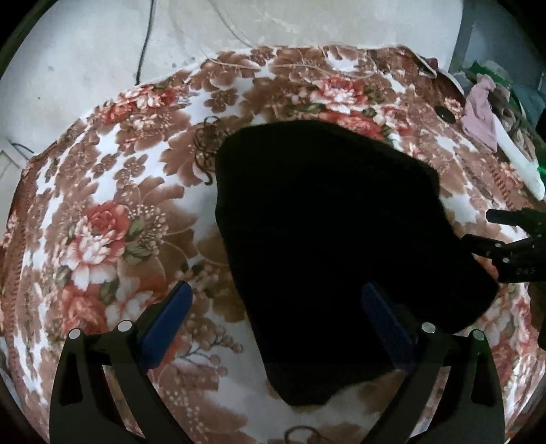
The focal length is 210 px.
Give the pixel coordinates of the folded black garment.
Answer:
(327, 239)

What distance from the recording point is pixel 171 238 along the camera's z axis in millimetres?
270

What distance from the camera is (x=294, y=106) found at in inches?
16.70

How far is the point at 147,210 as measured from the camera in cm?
29.2

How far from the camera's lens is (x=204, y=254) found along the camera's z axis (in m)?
0.262

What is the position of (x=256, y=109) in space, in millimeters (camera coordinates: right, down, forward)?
(-46, -254, 412)

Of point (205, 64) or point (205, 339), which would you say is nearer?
point (205, 339)

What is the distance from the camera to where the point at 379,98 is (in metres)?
0.453

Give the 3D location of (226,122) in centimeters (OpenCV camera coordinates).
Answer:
(-11.1, -22.5, 41.1)

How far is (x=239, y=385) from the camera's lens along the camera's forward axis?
0.582 feet

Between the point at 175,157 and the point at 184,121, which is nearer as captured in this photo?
the point at 175,157

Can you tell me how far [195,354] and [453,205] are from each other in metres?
0.482

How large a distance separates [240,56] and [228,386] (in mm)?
750

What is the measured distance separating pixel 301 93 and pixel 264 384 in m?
0.564

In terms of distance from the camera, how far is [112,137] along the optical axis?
0.394m

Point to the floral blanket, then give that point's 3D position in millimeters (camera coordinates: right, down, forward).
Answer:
(113, 212), at (-293, -23, 291)

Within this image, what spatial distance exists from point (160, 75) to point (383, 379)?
2.907 feet

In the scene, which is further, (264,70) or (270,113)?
(264,70)

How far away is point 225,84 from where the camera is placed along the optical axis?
1.461ft
